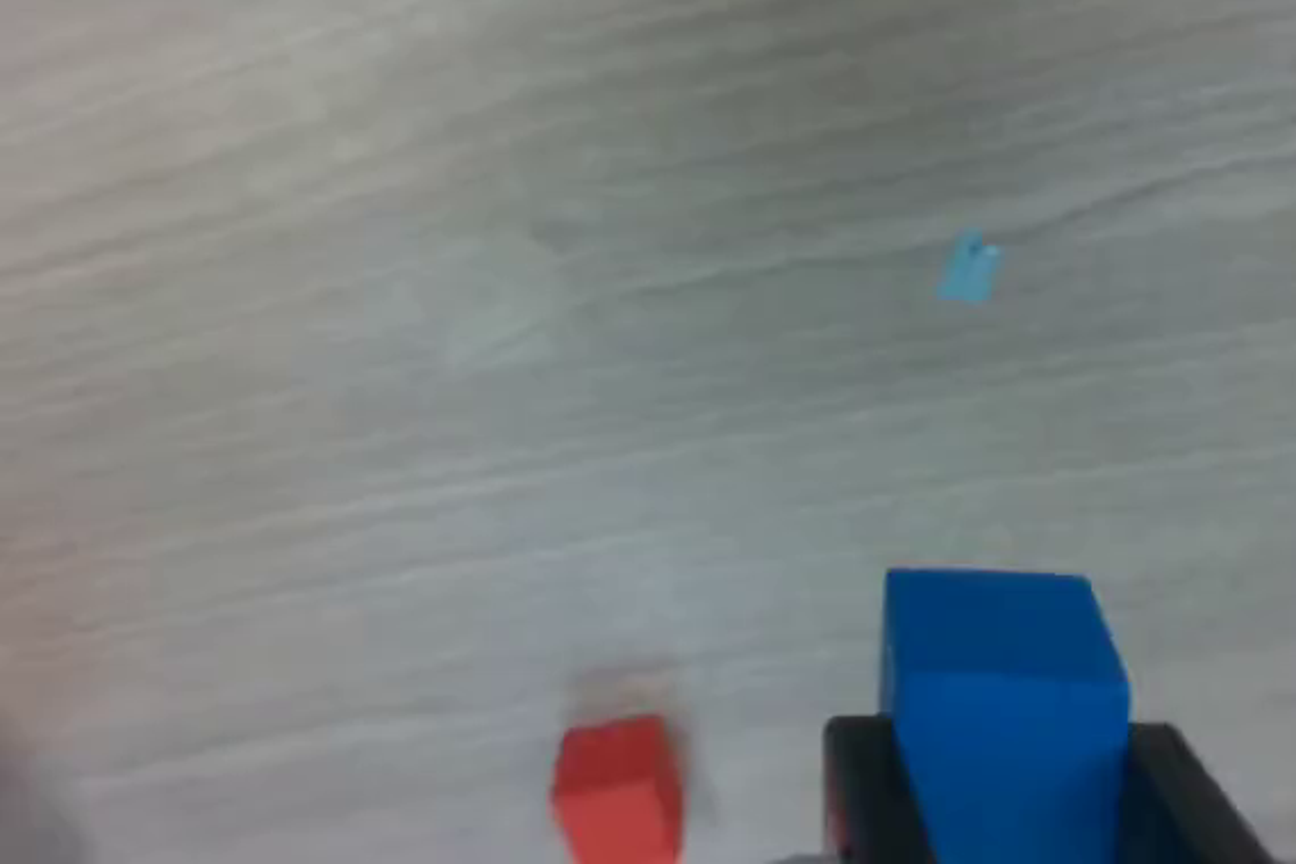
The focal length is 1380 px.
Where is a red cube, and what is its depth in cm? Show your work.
Location: (619, 790)
Opposite edges: (553, 790), (680, 790)
Span in pixels = 680 - 553 = 127 px
Real span ≈ 3.1 cm
Distance = focal length * real span / span in pixels = 1380 * 3.1 / 127 = 33.7 cm
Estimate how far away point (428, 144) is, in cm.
28.1
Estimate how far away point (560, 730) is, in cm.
34.4
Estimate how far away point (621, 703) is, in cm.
34.0
